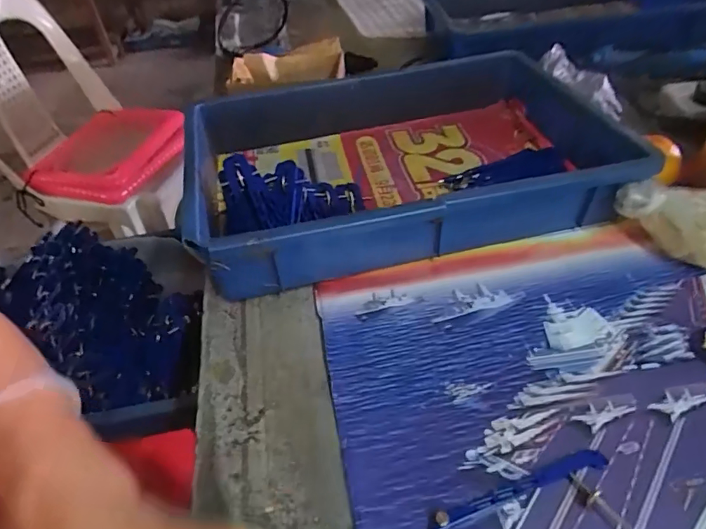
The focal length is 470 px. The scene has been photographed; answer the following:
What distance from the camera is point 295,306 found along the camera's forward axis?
1.398ft

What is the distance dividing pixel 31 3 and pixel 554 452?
1451 mm

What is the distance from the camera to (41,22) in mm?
1194

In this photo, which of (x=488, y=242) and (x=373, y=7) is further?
(x=373, y=7)

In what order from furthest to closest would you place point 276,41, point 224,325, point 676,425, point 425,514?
point 276,41
point 224,325
point 676,425
point 425,514

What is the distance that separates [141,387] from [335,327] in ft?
0.863

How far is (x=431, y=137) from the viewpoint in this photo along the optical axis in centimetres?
61.5

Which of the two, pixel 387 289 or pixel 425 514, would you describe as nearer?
pixel 425 514

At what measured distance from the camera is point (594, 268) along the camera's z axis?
17.13 inches

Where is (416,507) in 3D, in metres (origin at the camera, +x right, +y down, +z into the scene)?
(0.039, 0.151, 0.294)

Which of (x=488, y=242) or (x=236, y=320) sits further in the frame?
(x=488, y=242)

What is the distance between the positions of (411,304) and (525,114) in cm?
32.9

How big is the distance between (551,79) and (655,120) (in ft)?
0.577

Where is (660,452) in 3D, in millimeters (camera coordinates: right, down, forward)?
(201, 123, 311)

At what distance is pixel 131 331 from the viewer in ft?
1.917

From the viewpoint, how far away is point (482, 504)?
0.294 m

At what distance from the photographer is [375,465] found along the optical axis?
0.314 meters

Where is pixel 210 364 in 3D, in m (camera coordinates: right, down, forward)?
(-0.116, 0.081, 0.386)

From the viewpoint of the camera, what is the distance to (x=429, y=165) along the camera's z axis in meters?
0.576

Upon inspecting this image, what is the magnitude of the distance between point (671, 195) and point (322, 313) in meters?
0.323

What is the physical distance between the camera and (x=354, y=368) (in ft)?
1.214

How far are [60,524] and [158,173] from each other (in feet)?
3.665

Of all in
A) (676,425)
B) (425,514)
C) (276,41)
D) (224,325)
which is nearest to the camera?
(425,514)
